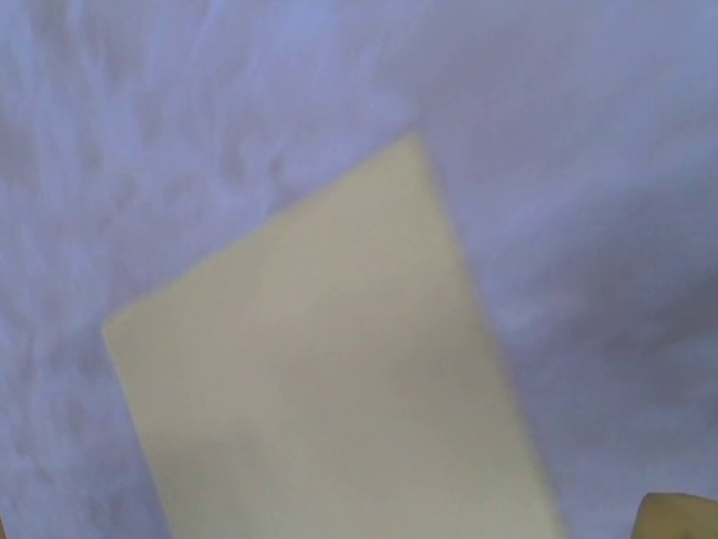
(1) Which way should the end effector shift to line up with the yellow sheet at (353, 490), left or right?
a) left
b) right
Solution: b)
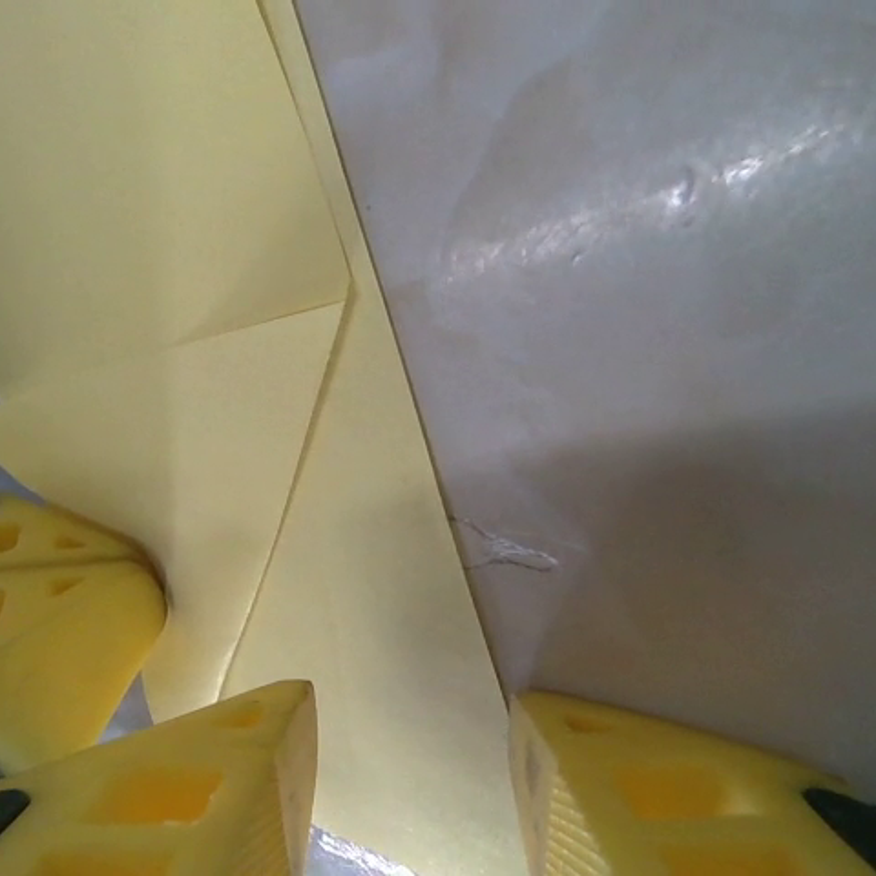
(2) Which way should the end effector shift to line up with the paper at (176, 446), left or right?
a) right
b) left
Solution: b)
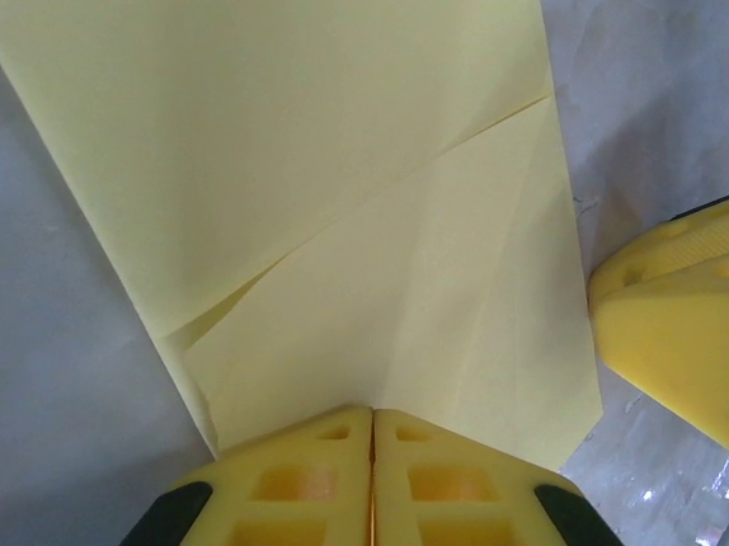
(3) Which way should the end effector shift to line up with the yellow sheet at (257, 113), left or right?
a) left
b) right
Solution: a)
